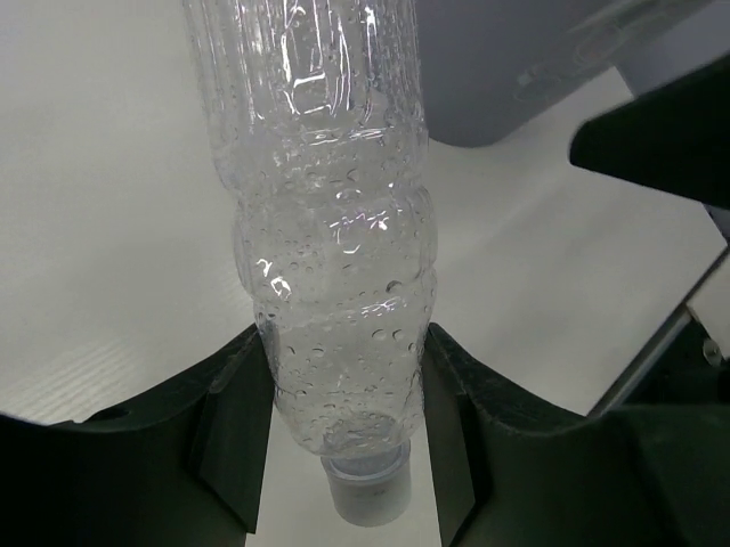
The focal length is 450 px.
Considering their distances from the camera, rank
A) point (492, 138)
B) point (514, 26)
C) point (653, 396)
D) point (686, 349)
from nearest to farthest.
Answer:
point (514, 26) < point (492, 138) < point (653, 396) < point (686, 349)

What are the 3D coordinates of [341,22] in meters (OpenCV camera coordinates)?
(-0.006, -0.057, 0.099)

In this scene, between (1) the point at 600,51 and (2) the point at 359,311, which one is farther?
(1) the point at 600,51

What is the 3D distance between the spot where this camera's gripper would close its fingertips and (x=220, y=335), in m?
0.184

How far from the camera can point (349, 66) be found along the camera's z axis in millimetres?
102

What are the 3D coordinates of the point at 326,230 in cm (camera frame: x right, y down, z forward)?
(-1.0, -1.2, 11.1)

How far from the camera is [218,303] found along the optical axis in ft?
1.016

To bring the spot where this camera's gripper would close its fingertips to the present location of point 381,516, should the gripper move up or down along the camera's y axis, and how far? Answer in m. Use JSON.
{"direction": "down", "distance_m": 0.066}

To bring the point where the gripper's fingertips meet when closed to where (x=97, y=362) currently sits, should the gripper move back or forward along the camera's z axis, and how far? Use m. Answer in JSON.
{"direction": "forward", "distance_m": 0.123}

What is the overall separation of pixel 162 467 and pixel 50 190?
0.297 m

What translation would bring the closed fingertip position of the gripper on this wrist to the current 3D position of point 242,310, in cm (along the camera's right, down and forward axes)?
(-8.3, 0.5, 16.5)

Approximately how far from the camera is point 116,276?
289mm

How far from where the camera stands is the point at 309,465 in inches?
12.11

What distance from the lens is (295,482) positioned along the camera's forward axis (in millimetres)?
302

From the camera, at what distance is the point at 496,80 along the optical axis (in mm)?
325

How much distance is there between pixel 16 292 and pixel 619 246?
54.0 centimetres

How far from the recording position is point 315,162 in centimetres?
10.8

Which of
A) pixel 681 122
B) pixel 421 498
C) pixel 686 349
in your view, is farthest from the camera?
pixel 686 349

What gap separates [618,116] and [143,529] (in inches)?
6.26

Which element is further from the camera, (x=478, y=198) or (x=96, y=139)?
(x=478, y=198)

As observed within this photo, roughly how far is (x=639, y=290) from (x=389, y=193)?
47.3cm

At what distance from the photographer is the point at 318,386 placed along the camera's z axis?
12.6cm

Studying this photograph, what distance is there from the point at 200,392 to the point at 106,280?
24.3cm

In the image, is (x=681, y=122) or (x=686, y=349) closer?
(x=681, y=122)

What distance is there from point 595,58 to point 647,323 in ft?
0.998

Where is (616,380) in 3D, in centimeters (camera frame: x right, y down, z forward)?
(24.6, 9.9, 43.9)

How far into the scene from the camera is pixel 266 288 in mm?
116
